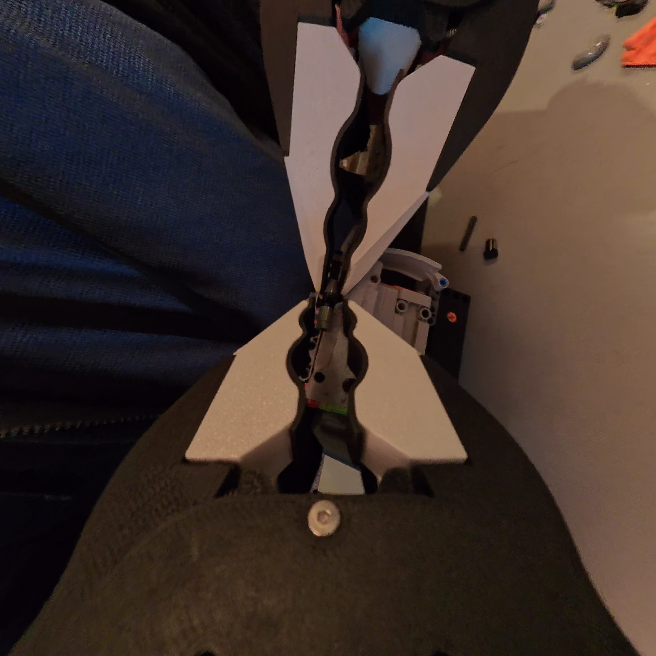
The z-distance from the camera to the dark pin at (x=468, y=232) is 23.7 centimeters.
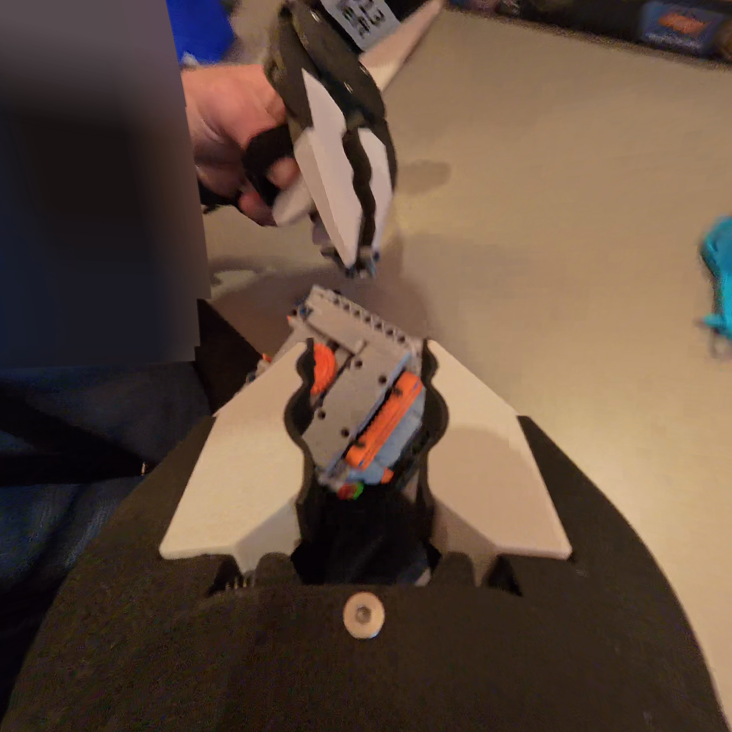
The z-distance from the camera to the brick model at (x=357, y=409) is 17.2 centimeters.
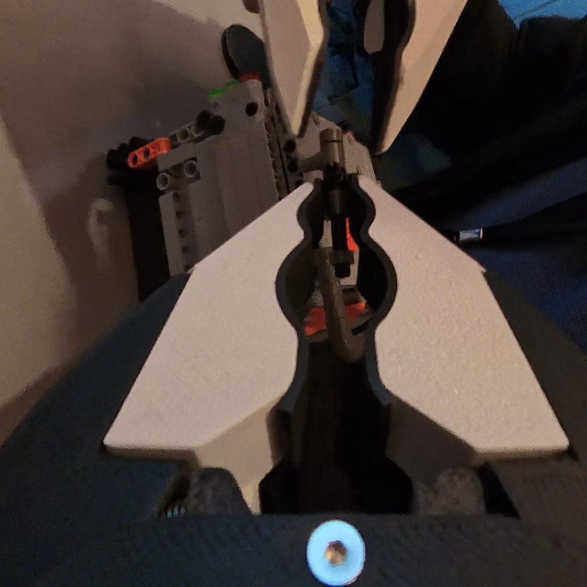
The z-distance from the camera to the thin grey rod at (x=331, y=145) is 13.9 centimeters.
